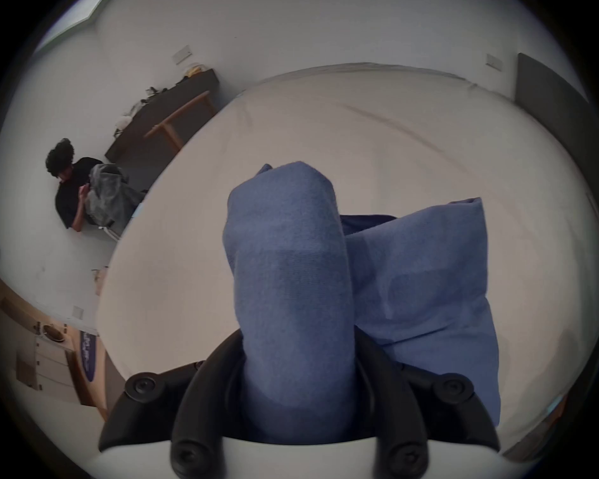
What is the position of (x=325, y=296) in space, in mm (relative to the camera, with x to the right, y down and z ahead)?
(10, 23, 69)

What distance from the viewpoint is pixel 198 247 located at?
0.724 ft

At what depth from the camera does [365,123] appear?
10.77 inches

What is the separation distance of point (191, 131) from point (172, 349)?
3.528 feet

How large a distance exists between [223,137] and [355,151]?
0.358 metres

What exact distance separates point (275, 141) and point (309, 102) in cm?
21.0

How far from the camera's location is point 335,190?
0.208m

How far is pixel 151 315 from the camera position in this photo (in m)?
0.188

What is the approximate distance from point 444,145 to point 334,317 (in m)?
0.324

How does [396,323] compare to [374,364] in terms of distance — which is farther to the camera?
[396,323]

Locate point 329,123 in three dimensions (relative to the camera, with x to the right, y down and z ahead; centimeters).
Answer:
(5.7, -22.5, 29.8)

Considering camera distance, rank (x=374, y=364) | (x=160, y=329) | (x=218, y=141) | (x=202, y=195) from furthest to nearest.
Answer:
(x=218, y=141) > (x=202, y=195) > (x=160, y=329) > (x=374, y=364)

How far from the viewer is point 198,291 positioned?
7.33 inches

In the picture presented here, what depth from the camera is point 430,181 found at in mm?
180

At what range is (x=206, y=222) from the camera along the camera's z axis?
240 millimetres

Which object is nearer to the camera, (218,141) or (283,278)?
(283,278)

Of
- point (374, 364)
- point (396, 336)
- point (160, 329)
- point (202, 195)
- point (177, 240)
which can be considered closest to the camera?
point (374, 364)

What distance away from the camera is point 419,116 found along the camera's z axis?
263mm

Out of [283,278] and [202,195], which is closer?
[283,278]

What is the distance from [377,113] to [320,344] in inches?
16.12

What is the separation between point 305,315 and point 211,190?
288 mm

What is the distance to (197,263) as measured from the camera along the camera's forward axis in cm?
20.8

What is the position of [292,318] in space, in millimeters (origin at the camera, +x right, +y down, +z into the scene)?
(-3, 29, 63)
